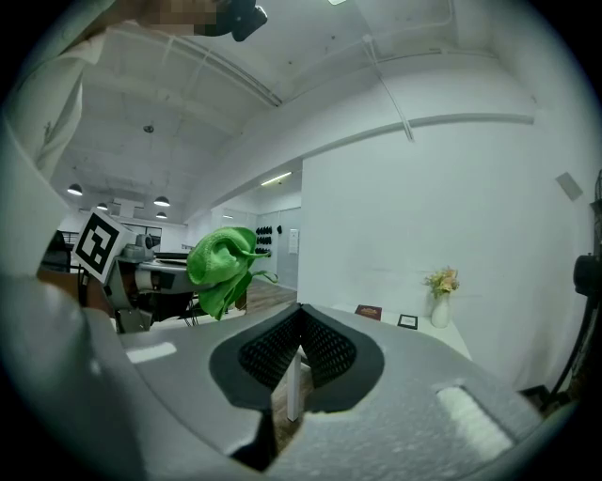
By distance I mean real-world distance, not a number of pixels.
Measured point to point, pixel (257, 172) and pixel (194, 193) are 4754mm apart.
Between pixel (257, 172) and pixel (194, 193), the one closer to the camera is pixel (257, 172).
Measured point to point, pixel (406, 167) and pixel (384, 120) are 445mm apart.
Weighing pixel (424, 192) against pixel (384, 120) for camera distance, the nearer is pixel (424, 192).
